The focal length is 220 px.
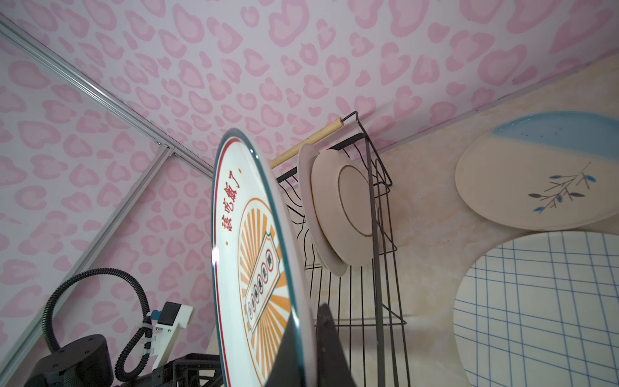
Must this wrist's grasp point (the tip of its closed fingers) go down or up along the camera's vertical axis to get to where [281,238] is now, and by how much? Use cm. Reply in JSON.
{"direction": "up", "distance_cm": 3.7}

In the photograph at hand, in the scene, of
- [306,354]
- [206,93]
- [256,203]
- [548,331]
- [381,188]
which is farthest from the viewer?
[206,93]

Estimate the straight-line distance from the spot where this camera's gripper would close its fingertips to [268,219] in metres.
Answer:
0.058

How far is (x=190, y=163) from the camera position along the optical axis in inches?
33.24

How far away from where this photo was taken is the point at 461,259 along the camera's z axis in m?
0.355

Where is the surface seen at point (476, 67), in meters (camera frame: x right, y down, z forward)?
(0.344, -0.241, 0.438)

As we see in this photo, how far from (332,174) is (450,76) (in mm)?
347

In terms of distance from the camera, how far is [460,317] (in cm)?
31.4

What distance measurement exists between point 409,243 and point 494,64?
37.3 cm

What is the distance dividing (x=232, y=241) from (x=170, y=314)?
26.2cm

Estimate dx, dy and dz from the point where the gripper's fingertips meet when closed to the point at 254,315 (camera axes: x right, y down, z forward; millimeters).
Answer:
(-38, 33, 65)

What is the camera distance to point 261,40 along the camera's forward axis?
0.489 meters

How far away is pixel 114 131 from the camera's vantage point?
699 mm

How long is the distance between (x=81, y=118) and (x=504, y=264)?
3.483 feet

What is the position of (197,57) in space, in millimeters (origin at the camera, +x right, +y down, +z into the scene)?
(-282, -328, 551)

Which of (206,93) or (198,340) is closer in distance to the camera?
(206,93)

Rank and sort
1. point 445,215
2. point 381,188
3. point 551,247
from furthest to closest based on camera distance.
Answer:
point 381,188 → point 445,215 → point 551,247

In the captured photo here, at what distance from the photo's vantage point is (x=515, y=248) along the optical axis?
31.1 cm

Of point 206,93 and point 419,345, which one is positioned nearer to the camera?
point 419,345

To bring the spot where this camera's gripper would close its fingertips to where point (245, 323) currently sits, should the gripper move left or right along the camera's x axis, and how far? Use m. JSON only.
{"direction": "left", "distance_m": 0.049}

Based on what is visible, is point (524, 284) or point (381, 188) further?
point (381, 188)

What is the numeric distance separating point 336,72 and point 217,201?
43.3 cm

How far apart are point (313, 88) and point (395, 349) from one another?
1.769 feet

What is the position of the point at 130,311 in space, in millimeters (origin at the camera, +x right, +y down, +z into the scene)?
(-519, 319, 631)

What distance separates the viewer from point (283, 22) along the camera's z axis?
0.453 meters

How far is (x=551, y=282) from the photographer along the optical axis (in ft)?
0.901

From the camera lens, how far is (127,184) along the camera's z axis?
0.694 metres
